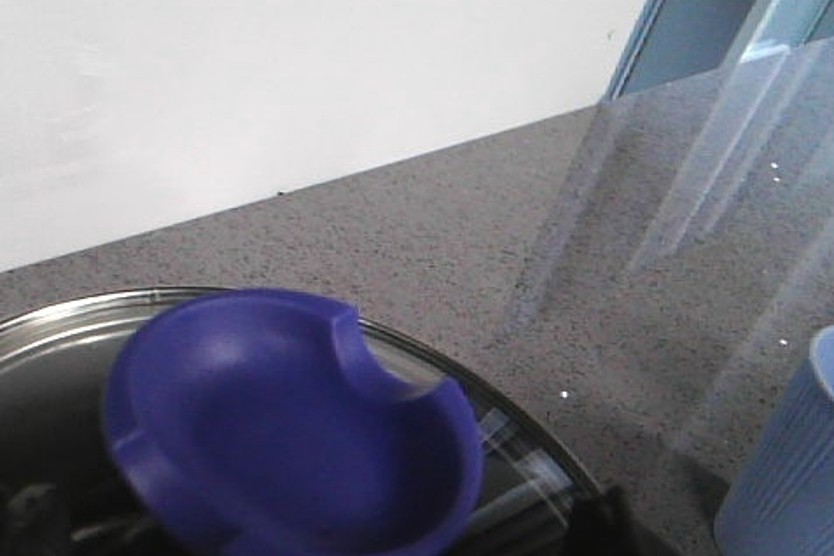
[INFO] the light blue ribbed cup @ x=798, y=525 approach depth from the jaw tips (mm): 192
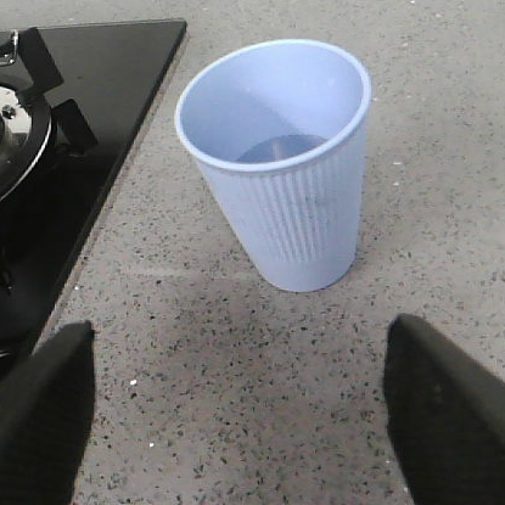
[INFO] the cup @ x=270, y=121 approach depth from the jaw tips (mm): 187
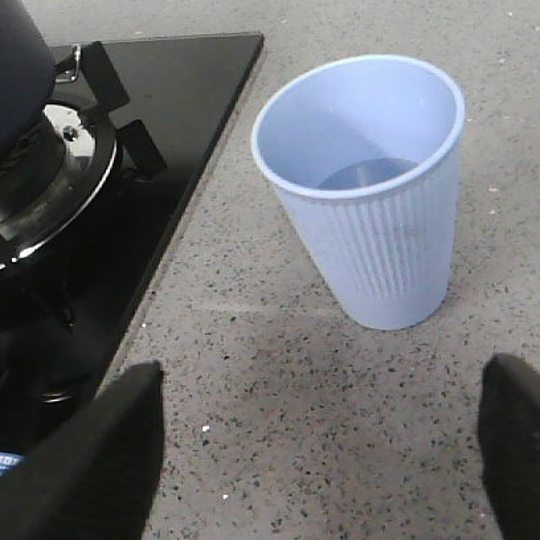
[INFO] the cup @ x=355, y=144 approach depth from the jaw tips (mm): 186
